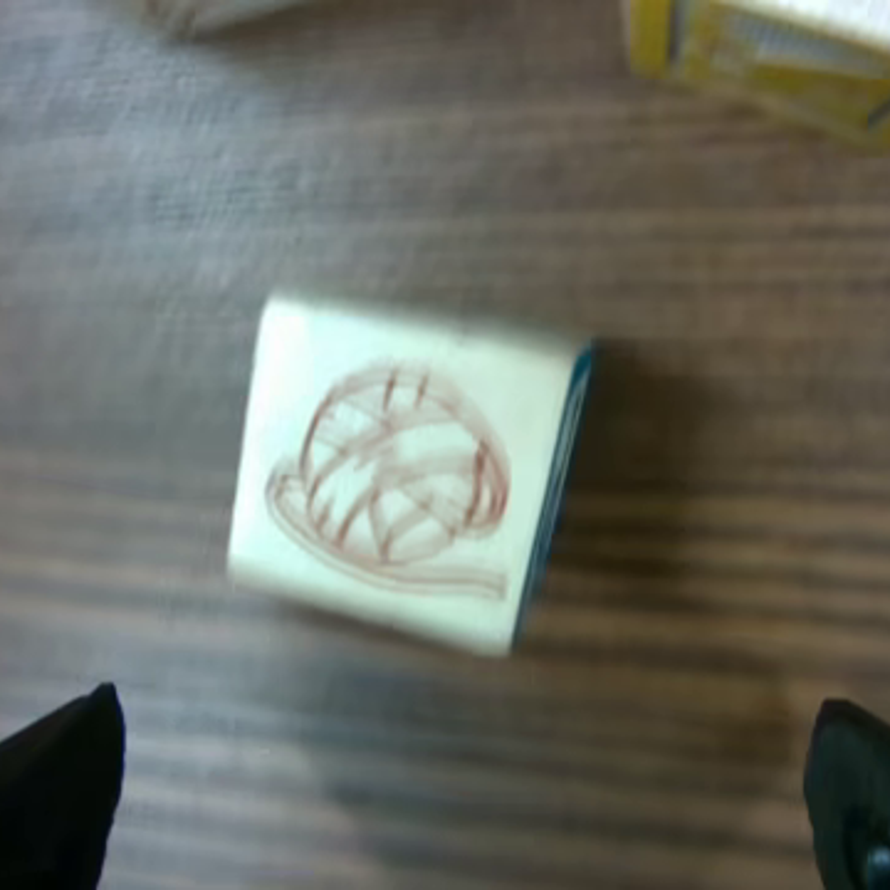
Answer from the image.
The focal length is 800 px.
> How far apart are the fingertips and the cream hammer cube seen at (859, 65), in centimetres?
around 7.9cm
